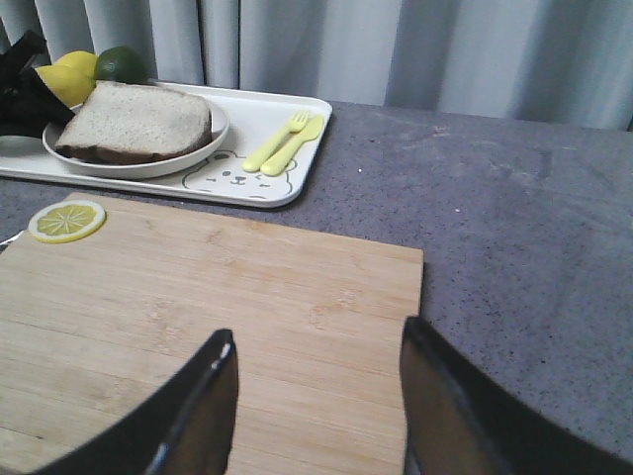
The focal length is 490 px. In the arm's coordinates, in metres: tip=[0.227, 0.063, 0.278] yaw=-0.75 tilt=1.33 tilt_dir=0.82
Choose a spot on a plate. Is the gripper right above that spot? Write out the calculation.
Plate: at (145, 170)
Where the gripper would land: below the picture
Gap right in the picture ≈ -0.172 m
Gap up in the picture ≈ 0.350 m
Picture right, in the arm's axes = (cos(yaw), sin(yaw)) = (cos(-0.75), sin(-0.75)) = (0.732, -0.682)
Picture up, in the arm's axes = (-sin(yaw), cos(yaw)) = (0.682, 0.732)
Move = gap right * picture right + gap up * picture up = -0.172 * (0.732, -0.682) + 0.350 * (0.682, 0.732) = (0.113, 0.374) m
Target = tip + move = (0.227, 0.063) + (0.113, 0.374) = (0.340, 0.437) m
Length of the move = sqrt(0.113^2 + 0.374^2) = 0.391 m
Lined up (within 0.02 m)? 0.391 >= 0.02, so no
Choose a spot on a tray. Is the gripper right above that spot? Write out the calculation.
Tray: at (219, 180)
Where the gripper would land: below the picture
Gap right in the picture ≈ -0.105 m
Gap up in the picture ≈ 0.367 m
Picture right, in the arm's axes = (cos(yaw), sin(yaw)) = (cos(-0.75), sin(-0.75)) = (0.732, -0.682)
Picture up, in the arm's axes = (-sin(yaw), cos(yaw)) = (0.682, 0.732)
Move = gap right * picture right + gap up * picture up = -0.105 * (0.732, -0.682) + 0.367 * (0.682, 0.732) = (0.173, 0.340) m
Target = tip + move = (0.227, 0.063) + (0.173, 0.340) = (0.400, 0.403) m
Length of the move = sqrt(0.173^2 + 0.340^2) = 0.381 m
Lined up (within 0.02 m)? 0.381 >= 0.02, so no
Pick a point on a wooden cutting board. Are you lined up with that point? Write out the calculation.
Wooden cutting board: at (109, 311)
Where the gripper would land: below the picture
Gap right in the picture ≈ -0.147 m
Gap up in the picture ≈ 0.168 m
Picture right, in the arm's axes = (cos(yaw), sin(yaw)) = (cos(-0.75), sin(-0.75)) = (0.732, -0.682)
Picture up, in the arm's axes = (-sin(yaw), cos(yaw)) = (0.682, 0.732)
Move = gap right * picture right + gap up * picture up = -0.147 * (0.732, -0.682) + 0.168 * (0.682, 0.732) = (0.007, 0.223) m
Target = tip + move = (0.227, 0.063) + (0.007, 0.223) = (0.234, 0.286) m
Length of the move = sqrt(0.007^2 + 0.223^2) = 0.223 m
Lined up (within 0.02 m)? 0.223 >= 0.02, so no
